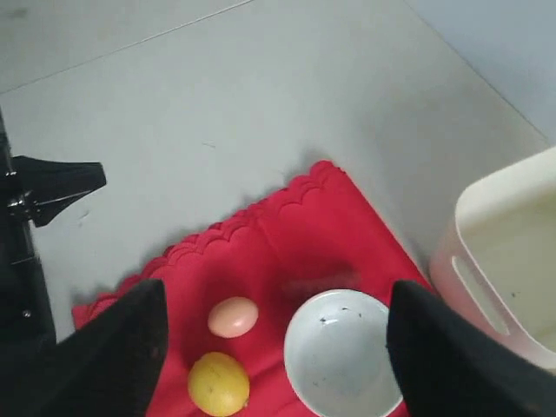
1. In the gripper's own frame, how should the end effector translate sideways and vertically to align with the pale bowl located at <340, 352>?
7.4 cm right, then 26.3 cm down
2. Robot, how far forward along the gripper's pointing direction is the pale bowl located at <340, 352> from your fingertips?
about 28.6 cm
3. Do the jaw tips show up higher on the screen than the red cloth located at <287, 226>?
no
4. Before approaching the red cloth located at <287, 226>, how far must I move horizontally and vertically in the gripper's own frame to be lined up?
1.8 cm right, then 16.6 cm down
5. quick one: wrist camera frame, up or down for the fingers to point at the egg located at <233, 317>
down
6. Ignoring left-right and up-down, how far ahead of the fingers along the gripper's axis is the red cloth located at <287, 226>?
about 40.7 cm
